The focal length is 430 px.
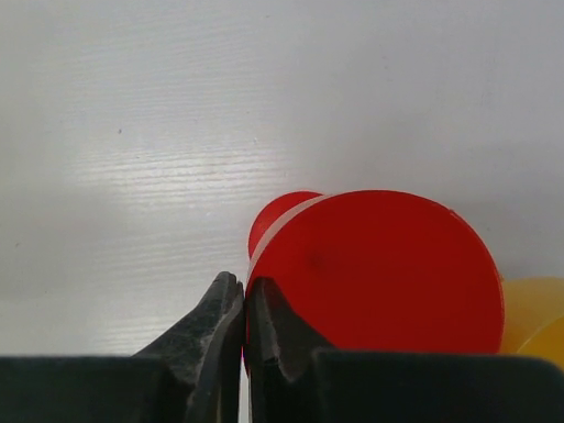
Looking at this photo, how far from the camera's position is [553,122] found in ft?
0.971

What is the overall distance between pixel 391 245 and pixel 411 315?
24mm

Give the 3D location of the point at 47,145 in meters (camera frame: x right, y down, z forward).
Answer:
(-0.171, -0.048, 0.305)

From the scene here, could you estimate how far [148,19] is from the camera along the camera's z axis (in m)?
0.300

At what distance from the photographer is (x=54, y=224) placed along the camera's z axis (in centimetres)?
30.7

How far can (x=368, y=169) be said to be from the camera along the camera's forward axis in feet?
0.983

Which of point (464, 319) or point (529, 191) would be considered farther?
point (529, 191)

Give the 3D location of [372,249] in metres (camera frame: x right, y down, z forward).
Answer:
(0.028, 0.012, 0.138)

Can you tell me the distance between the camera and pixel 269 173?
0.302 metres

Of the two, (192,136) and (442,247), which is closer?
(442,247)

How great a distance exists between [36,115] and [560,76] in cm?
36.1

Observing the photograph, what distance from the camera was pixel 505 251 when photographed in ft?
0.983

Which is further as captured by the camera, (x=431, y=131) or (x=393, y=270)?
(x=431, y=131)

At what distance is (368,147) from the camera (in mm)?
299

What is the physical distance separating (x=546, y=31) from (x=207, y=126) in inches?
9.13

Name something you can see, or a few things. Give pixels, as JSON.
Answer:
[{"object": "red wine glass", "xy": [377, 268]}, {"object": "yellow glass", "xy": [553, 318]}]

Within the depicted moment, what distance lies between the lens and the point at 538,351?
5.67 inches

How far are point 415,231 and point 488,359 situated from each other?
0.106 metres
